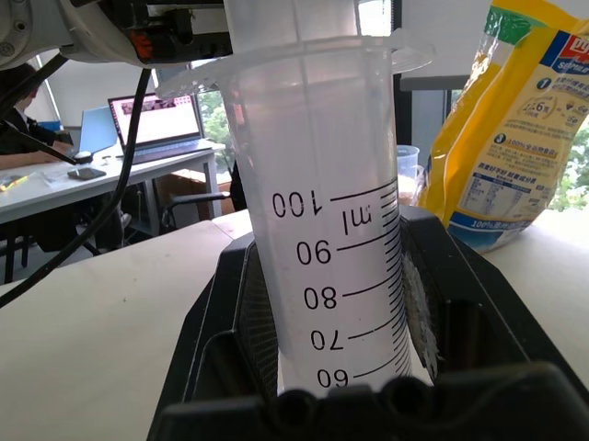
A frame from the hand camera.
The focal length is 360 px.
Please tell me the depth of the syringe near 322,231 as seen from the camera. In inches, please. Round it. Around 3 inches
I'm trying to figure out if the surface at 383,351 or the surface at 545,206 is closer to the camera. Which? The surface at 383,351
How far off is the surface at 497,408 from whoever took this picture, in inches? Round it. Around 2 inches
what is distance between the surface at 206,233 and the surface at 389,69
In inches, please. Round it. Around 19 inches
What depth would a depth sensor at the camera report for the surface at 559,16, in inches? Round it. Around 11 inches
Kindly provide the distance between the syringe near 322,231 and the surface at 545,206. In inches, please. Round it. Around 16 inches
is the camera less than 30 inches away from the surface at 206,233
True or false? True
